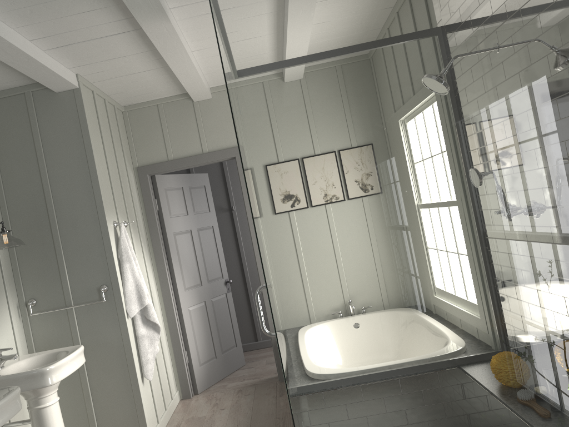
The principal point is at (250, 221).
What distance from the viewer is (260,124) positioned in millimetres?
1643

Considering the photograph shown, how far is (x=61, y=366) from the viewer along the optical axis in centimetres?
290

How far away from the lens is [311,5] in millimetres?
1633

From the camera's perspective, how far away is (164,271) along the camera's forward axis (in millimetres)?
4556

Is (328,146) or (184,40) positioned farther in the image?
(184,40)

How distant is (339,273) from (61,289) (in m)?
2.59

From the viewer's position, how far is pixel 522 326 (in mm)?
1598

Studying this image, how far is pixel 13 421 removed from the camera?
3.23 meters

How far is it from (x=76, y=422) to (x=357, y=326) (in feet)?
9.11

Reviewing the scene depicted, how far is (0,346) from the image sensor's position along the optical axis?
3246mm

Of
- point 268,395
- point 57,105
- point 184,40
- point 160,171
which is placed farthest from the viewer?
point 160,171

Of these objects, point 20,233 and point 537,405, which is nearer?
point 537,405

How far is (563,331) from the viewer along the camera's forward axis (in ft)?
5.22

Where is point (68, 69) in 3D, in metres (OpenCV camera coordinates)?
(-1.27, -1.06, 3.43)

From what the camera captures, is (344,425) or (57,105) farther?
(57,105)

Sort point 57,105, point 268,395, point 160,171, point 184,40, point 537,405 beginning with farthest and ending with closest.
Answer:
point 160,171 → point 268,395 → point 57,105 → point 184,40 → point 537,405

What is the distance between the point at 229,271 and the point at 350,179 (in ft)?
14.2

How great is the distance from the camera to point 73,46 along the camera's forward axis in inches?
122

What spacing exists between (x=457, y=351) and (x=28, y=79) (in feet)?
10.7

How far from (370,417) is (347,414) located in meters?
0.08

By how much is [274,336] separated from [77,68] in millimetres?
2493

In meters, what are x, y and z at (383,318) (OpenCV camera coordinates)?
(0.44, 0.32, 1.62)

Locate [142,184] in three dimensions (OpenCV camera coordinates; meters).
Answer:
(-1.00, -0.34, 4.56)
